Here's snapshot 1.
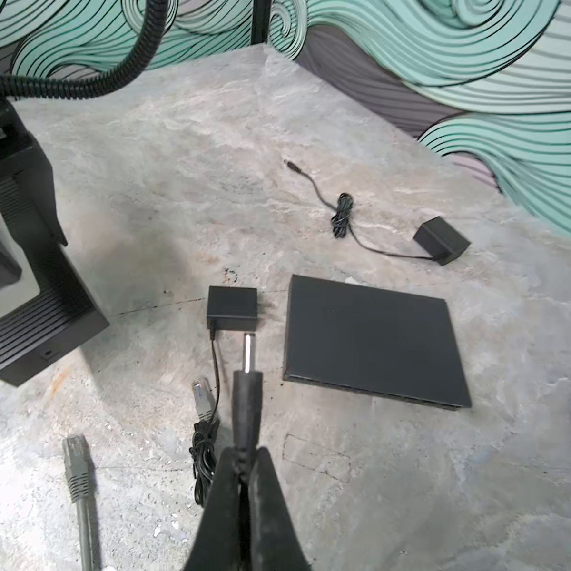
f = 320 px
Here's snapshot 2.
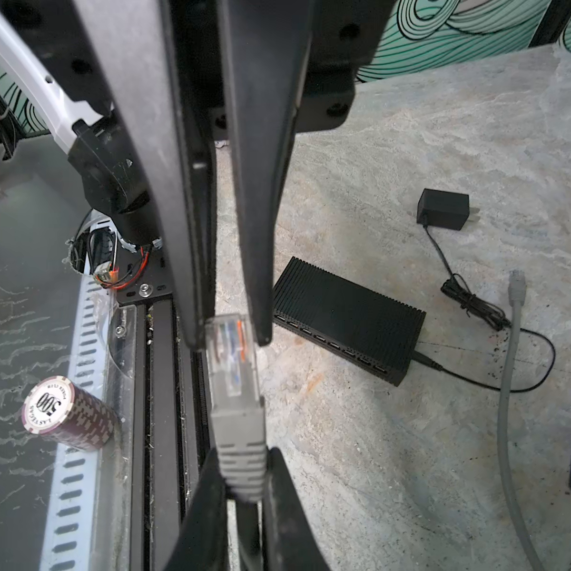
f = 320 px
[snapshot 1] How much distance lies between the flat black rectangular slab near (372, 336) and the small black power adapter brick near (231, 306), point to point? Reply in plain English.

I'd say 13.3 cm.

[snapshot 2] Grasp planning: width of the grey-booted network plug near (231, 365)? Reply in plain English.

Something like 1.3 cm.

